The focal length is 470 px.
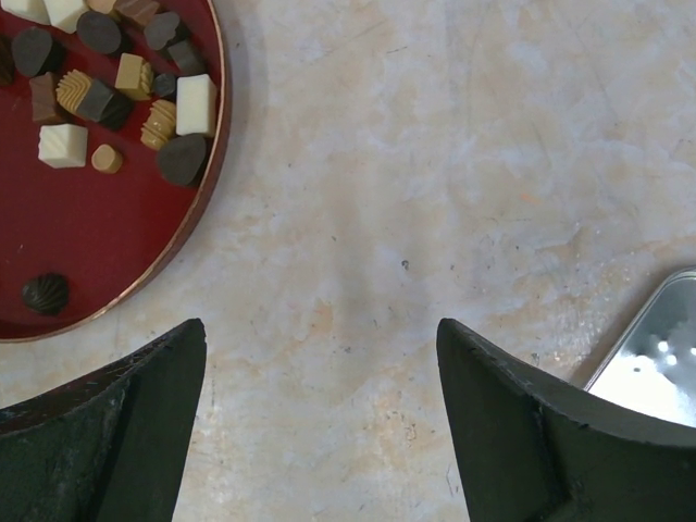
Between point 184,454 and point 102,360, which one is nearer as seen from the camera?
point 184,454

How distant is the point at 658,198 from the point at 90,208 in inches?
13.39

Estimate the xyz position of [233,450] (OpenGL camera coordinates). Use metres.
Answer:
(-0.069, -0.114, -0.278)

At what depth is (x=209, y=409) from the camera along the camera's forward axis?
284mm

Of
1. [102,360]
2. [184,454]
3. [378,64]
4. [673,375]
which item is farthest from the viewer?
[102,360]

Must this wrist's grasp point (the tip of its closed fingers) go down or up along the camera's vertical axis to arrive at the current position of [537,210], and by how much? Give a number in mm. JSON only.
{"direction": "up", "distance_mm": 49}

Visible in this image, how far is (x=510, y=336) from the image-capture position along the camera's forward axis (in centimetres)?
25.2

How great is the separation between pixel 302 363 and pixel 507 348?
114 mm

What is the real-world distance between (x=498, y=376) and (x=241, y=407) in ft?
0.70

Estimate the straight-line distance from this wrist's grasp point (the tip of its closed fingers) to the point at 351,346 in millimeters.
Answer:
124

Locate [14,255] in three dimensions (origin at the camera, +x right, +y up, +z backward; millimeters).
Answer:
(-235, 4, -322)

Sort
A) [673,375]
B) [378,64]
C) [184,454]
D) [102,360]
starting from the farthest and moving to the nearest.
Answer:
[102,360] > [378,64] > [673,375] > [184,454]

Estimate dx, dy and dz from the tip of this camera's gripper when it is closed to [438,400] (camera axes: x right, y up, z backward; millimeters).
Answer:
(58, -55, -108)

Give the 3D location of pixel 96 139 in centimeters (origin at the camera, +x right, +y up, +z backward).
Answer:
(-17.2, 8.3, -31.5)

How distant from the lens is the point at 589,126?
254 mm

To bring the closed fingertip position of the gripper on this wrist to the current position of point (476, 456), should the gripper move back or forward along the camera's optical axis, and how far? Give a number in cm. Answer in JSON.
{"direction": "back", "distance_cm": 3.8}

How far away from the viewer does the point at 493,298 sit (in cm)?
25.6

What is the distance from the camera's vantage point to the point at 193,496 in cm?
28.1

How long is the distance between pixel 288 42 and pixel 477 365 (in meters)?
0.26

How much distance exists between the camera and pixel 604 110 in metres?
0.25

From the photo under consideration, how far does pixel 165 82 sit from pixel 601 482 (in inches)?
12.35

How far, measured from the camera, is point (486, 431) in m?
0.10

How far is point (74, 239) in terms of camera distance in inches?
12.31

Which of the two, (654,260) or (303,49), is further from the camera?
(303,49)

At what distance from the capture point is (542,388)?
92 mm

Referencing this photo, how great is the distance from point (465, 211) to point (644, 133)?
0.324ft

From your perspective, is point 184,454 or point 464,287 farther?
point 464,287
